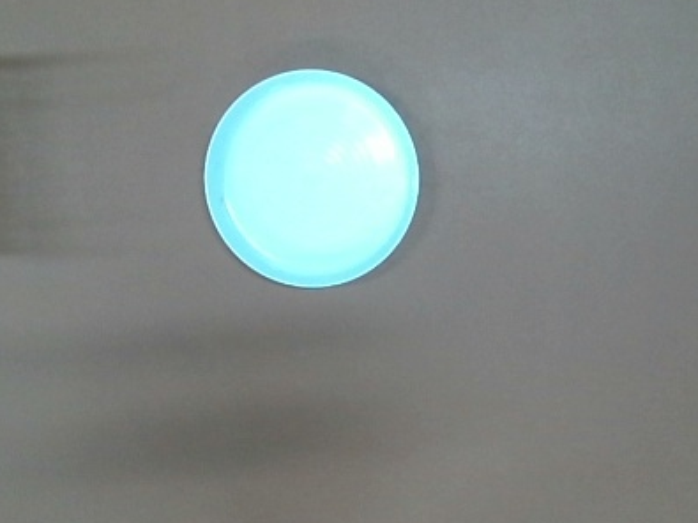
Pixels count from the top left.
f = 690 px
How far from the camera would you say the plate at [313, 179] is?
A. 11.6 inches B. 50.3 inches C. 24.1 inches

C

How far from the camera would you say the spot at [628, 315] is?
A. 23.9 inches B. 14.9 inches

A

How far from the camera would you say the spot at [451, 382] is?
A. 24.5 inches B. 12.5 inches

A

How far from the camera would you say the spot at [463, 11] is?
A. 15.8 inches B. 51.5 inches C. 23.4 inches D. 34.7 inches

C

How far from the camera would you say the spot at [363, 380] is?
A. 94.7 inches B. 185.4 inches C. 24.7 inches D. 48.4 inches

C

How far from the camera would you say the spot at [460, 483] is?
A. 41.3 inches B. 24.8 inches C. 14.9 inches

B

